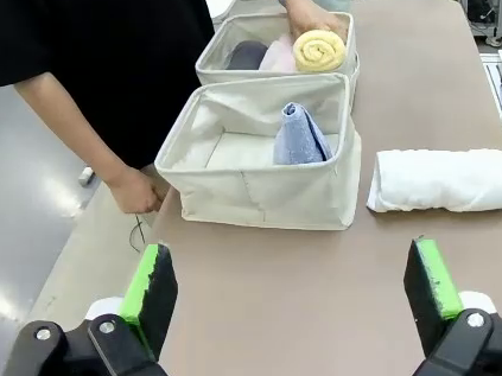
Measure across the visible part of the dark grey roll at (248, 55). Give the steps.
Real size ≈ 7.6 cm
Edge pixels: (230, 55), (265, 55)
Size in pixels = 265 - 230 = 35 px
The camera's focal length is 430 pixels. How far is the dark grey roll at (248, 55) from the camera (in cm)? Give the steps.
Distance = focal length * real size / size in pixels = 430 * 7.6 / 35 = 93.4 cm
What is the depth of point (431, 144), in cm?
71.8
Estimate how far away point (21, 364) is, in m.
0.08
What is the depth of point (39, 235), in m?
1.92
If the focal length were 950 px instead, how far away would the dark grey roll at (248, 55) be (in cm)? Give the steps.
Distance = focal length * real size / size in pixels = 950 * 7.6 / 35 = 206.3 cm
